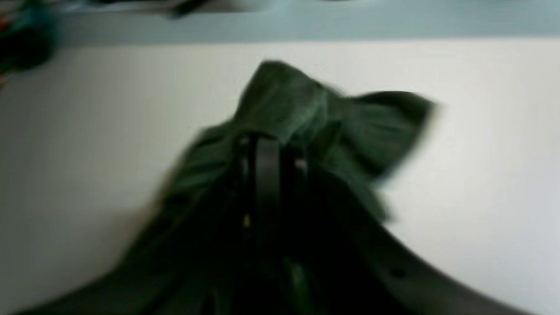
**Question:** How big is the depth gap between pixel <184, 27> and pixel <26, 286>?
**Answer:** 122 mm

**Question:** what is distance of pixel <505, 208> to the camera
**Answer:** 226 mm

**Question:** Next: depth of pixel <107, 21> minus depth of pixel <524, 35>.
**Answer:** 173 mm

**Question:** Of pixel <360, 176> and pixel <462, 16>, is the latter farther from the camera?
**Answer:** yes

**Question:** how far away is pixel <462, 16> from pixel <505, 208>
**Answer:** 212 mm

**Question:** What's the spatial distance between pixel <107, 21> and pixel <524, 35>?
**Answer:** 541 mm

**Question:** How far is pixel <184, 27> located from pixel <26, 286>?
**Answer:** 350 mm

